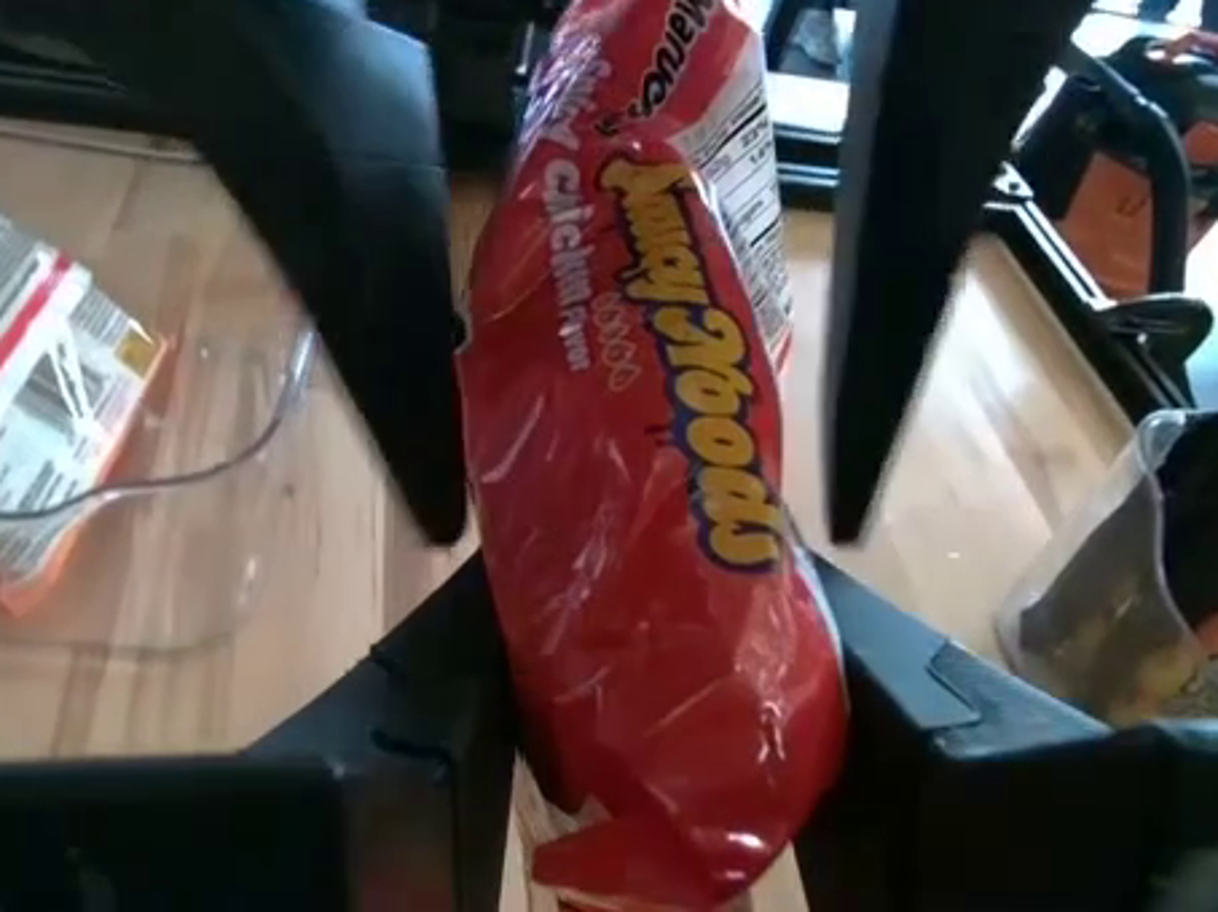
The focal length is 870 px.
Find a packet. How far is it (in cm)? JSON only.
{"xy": [658, 594], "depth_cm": 7.3}
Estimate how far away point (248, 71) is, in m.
0.090
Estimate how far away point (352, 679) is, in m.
0.070
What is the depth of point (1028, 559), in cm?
39.6
